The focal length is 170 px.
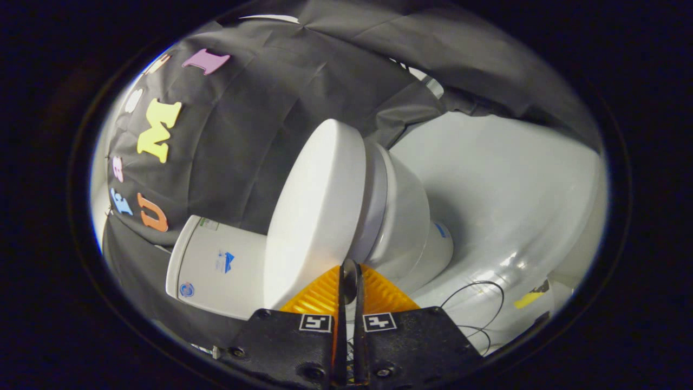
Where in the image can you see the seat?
[377,200]

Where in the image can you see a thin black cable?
[490, 284]

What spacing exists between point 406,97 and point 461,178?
591 millimetres

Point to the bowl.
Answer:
(409, 216)

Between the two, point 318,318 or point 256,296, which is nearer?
point 318,318

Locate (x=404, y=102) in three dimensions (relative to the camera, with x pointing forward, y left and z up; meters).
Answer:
(0.762, -0.279, 0.578)

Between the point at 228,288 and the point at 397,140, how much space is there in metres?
1.097

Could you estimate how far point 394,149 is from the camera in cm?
94.6

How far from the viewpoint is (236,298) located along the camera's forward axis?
310 mm

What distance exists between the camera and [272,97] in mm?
655

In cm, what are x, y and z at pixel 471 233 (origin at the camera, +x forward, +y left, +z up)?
(38.5, -32.8, -11.5)

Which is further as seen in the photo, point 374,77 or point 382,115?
point 382,115

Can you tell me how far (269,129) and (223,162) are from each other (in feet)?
1.112

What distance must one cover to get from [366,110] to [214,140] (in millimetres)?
841

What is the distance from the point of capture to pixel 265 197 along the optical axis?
0.976 m

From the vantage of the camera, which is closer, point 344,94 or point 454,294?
point 454,294

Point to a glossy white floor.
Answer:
(514, 189)

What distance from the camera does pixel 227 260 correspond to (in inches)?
15.50

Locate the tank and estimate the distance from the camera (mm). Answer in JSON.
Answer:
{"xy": [216, 267], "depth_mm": 346}

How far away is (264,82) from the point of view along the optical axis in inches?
22.84

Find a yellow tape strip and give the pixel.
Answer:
(528, 299)

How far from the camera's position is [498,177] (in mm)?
369

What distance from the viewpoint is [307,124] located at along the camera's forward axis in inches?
31.91
